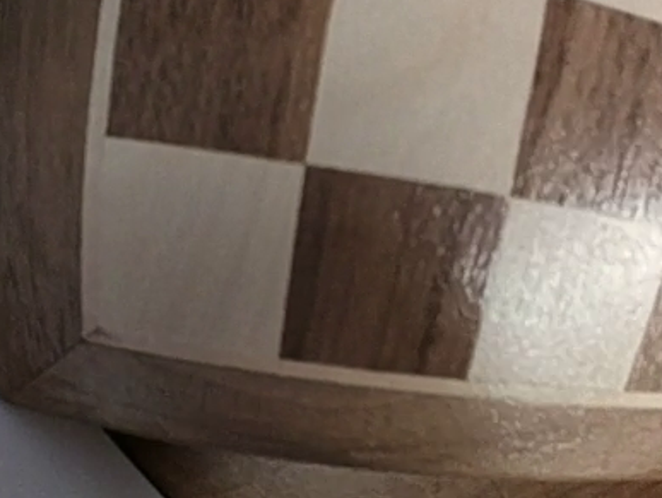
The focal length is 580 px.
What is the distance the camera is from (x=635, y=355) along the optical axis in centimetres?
8.8

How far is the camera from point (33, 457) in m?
0.10

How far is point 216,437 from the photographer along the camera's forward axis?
0.306ft

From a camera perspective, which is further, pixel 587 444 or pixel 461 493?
pixel 461 493

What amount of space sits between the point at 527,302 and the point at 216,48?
59 mm

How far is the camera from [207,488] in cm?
12.8

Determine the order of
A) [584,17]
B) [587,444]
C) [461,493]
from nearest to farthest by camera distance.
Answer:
[584,17], [587,444], [461,493]

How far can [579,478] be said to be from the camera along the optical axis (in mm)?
97

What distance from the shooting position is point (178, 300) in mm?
85

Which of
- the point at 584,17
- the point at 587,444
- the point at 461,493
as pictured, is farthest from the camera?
the point at 461,493

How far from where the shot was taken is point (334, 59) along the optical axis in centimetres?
7.4

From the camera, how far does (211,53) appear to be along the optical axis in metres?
0.07

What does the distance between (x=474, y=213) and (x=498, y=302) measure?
0.049ft

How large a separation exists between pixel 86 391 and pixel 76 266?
2.3 cm

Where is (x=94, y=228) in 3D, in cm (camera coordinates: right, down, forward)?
(-3.6, -0.3, 8.2)

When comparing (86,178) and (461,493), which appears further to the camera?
(461,493)

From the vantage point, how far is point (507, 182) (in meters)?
0.08

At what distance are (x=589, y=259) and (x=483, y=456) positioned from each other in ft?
0.13

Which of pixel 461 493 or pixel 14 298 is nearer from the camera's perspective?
pixel 14 298

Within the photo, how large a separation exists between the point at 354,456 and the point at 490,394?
25 millimetres

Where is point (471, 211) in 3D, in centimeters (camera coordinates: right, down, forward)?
(2.0, -0.5, 8.1)

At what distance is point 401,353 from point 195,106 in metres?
0.05

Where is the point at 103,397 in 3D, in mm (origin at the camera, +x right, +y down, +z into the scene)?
(-39, 25, 91)
